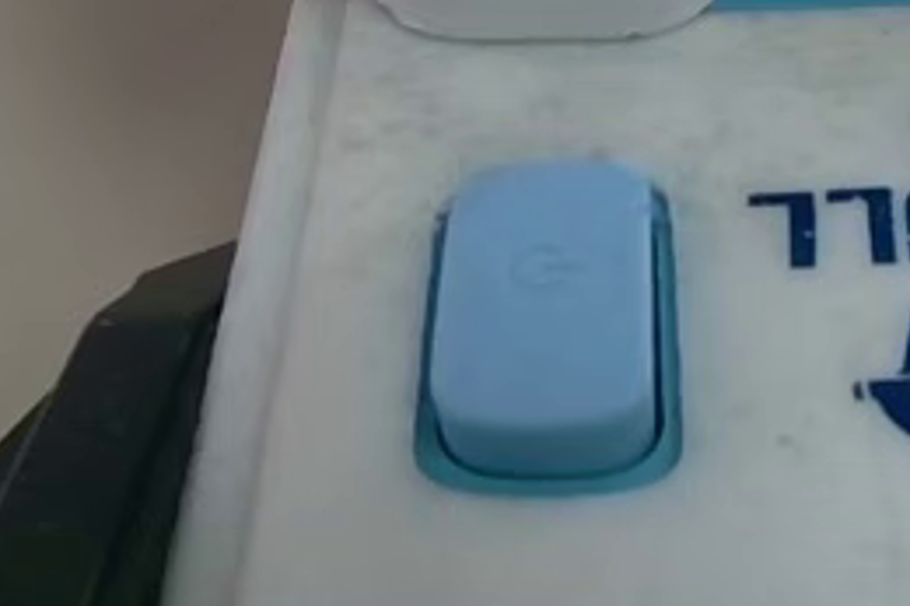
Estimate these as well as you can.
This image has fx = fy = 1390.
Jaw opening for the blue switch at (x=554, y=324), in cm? Approx. 1.3 cm
